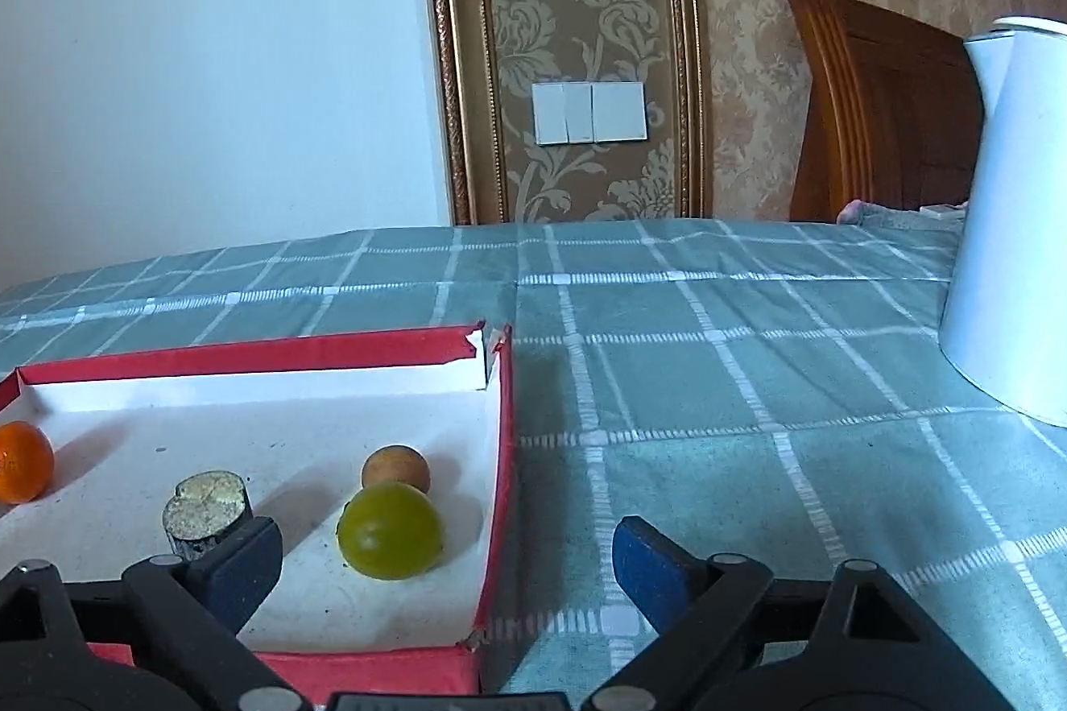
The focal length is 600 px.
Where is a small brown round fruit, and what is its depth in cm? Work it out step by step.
Position in the image: (394, 461)
Opposite edges: (363, 464), (429, 470)
Apparent size = √((429 − 363)² + (470 − 464)²) = 66 px
True size ≈ 2.5 cm
Distance = focal length × true size / apparent size = 600 × 2.5 / 66 = 22.7 cm
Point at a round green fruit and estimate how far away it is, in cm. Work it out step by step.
Position in the image: (389, 527)
Opposite edges: (340, 548), (438, 515)
Apparent size = √((438 − 340)² + (548 − 515)²) = 103 px
True size ≈ 3.5 cm
Distance = focal length × true size / apparent size = 600 × 3.5 / 103 = 20.4 cm
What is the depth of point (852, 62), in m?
0.745
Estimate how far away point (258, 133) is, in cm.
79.6
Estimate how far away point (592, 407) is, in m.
0.292
